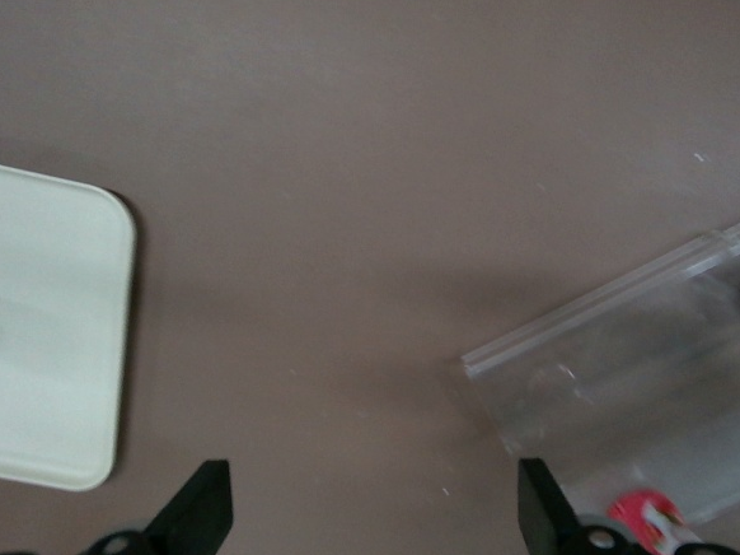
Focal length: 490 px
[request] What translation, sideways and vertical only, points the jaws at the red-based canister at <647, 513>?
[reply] right: 16.8 cm, down: 11.2 cm
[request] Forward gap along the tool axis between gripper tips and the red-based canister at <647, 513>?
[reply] 15.4 cm
